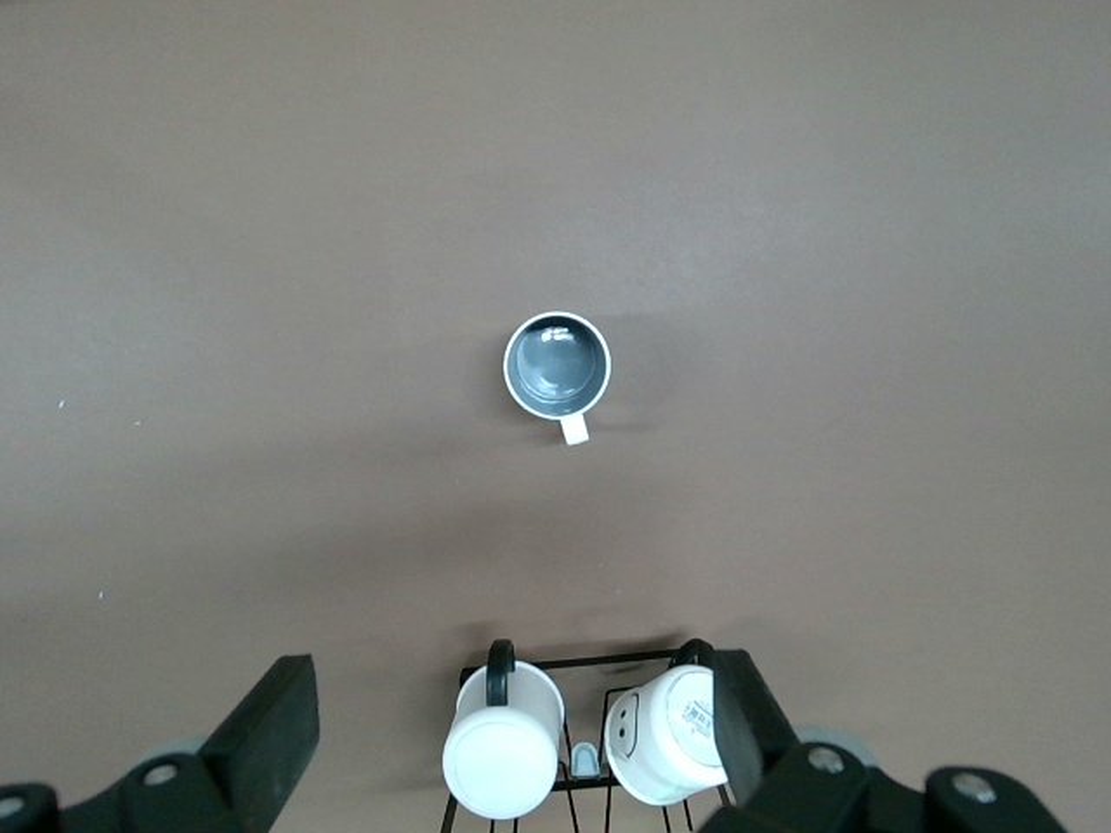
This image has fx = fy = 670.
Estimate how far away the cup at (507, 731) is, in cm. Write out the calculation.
Actual size: about 8.2 cm
Opposite edges: (455, 718), (557, 745)
Apparent size = sqrt((557 - 455)^2 + (745 - 718)^2) = 106 px
Depth = focal length * actual size / apparent size = 670 * 8.2 / 106 = 51.8 cm
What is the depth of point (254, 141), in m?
0.583
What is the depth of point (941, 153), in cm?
58.2
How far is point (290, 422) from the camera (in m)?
0.618
